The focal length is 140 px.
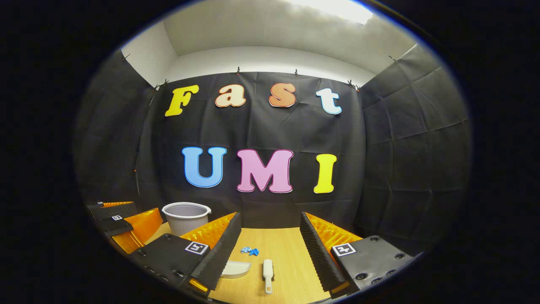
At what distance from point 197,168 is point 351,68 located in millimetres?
2108

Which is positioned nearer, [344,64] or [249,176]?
[249,176]

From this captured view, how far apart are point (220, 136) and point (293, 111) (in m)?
0.538

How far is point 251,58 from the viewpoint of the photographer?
102.2 centimetres

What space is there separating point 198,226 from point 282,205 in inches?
20.66

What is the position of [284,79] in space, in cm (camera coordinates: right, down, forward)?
(11.4, -72.7, 96.3)

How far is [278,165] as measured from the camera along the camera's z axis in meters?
0.814

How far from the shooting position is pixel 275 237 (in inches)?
25.21

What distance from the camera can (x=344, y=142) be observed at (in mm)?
885

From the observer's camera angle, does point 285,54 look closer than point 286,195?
No

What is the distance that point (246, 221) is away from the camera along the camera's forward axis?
2.511 ft

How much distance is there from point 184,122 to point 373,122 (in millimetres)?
1454

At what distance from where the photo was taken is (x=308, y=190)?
0.818m

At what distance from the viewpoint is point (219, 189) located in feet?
2.542

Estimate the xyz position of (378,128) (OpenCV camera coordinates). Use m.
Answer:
(0.842, -0.241, 0.780)

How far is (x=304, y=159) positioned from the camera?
0.836 m

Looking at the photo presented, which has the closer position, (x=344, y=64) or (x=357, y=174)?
(x=357, y=174)

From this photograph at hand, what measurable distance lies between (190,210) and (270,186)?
0.487 m

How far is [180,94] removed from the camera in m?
0.805

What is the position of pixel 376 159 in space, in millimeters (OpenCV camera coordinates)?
(788, 37, 775)

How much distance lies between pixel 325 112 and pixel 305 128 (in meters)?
0.248
